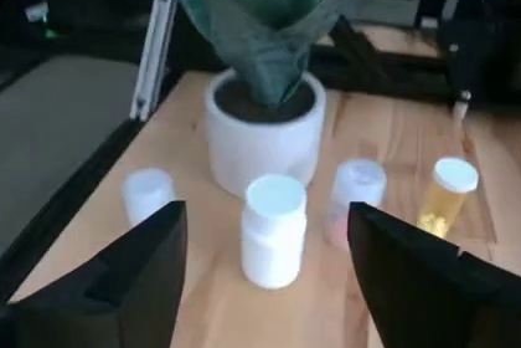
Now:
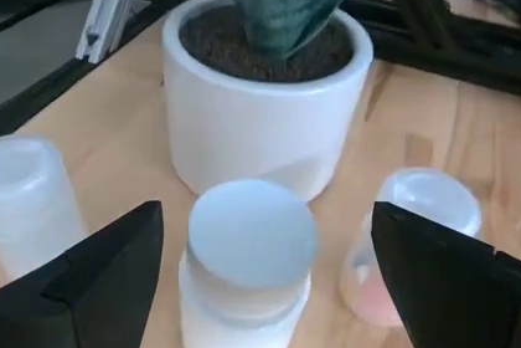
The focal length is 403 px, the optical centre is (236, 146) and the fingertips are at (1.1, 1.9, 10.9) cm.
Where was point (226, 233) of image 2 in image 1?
[266, 199]
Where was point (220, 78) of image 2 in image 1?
[241, 123]
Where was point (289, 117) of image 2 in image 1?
[284, 141]
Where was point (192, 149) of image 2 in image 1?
[229, 167]
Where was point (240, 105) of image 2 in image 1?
[254, 137]
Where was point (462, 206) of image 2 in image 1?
[378, 176]
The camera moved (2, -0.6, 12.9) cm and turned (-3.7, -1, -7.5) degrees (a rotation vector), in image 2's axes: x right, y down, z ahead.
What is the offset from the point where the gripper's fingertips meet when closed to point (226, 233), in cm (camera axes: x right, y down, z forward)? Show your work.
Match in image 1: (266, 199)
Lens distortion: small
Without the rotation = (266, 199) rotated by (3.7, 1, 7.5) degrees = (267, 177)
Parallax in y = 177 - 233 = -56 px
Pixels from centre = 177 - 146 = 31 px
Depth = (focal length * move down - pixels from centre * move ahead) / parallax = (403 * (-0.6) - 31 * 12.9) / (-56) = (-241.8 - 399.9) / (-56) = -641.7 / (-56) = 11.5 cm
Right of the camera = (x - centre x) * depth / focal length = (226 - 236) * 11.5 / 403 = -0.3 cm
Down from the camera = (y - centre y) * depth / focal length = (233 - 146) * 11.5 / 403 = 2.5 cm
Offset = (right, down, depth) - fingertips = (-0.3, 2.5, 11.5) - (1.1, 1.9, 10.9) = (-1.4, 0.6, 0.6) cm
Is that point where the fingertips would close? yes
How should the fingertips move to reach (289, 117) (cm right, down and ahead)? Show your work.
Match in image 1: (284, 141)
Lens distortion: small
Without the rotation = (284, 141) rotated by (3.7, 1, 7.5) degrees = (293, 122)
Parallax in y = 122 - 117 = 5 px, too small to triangulate
Estimated depth ≈ 15.6 cm
Right of the camera = (x - centre x) * depth / focal length = (289 - 236) * 15.6 / 403 = 2.1 cm
Down from the camera = (y - centre y) * depth / focal length = (117 - 146) * 15.6 / 403 = -1.1 cm
Offset = (right, down, depth) - fingertips = (2.1, -1.1, 15.6) - (1.1, 1.9, 10.9) = (1.0, -3.0, 4.7) cm
Is that point where the fingertips would close? no
